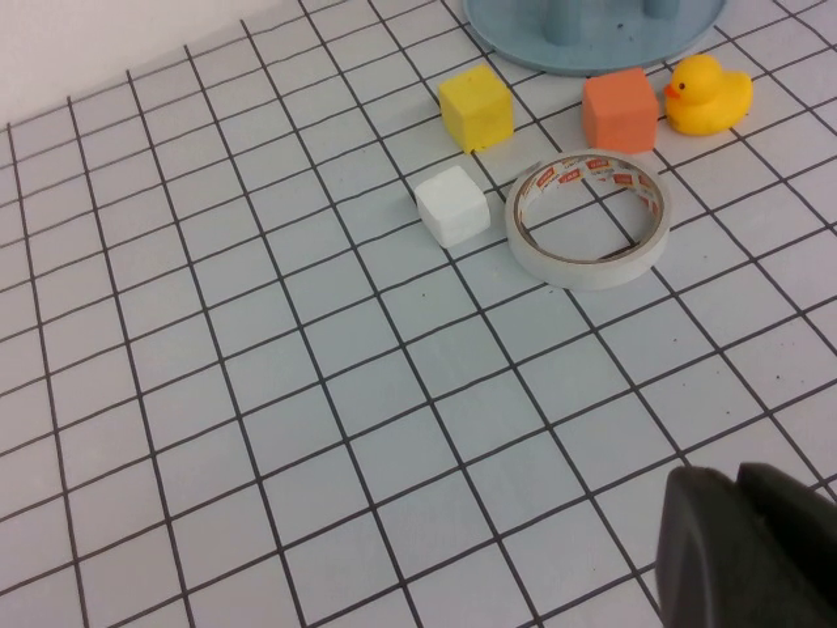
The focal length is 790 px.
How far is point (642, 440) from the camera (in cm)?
39.0
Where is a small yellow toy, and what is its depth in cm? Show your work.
Location: (475, 98)
Endpoints: (460, 75), (494, 143)
Apparent span = sqrt((494 - 460)**2 + (143 - 75)**2) = 76 px
Actual span ~ 4.8 cm
Distance from the camera = focal length * actual span / apparent span = 790 * 4.8 / 76 = 49.9 cm
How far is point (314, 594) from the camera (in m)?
0.371
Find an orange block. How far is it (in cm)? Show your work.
Location: (620, 107)
Endpoints: (620, 71), (620, 151)
Apparent span = 151 - 71 = 80 px
Actual span ~ 4.8 cm
Distance from the camera = focal length * actual span / apparent span = 790 * 4.8 / 80 = 47.4 cm
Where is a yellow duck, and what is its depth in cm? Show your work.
Location: (708, 97)
Endpoints: (670, 82), (742, 117)
Apparent span = sqrt((742 - 670)**2 + (117 - 82)**2) = 80 px
Actual span ~ 4.9 cm
Distance from the camera = focal length * actual span / apparent span = 790 * 4.9 / 80 = 48.4 cm
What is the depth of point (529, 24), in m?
0.579
